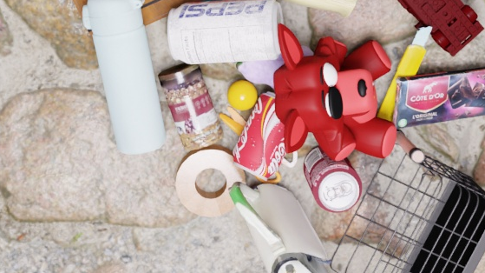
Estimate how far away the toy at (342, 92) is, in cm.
98.9
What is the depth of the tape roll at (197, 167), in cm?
107.4
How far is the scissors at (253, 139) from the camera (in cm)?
107.9
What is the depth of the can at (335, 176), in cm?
104.4
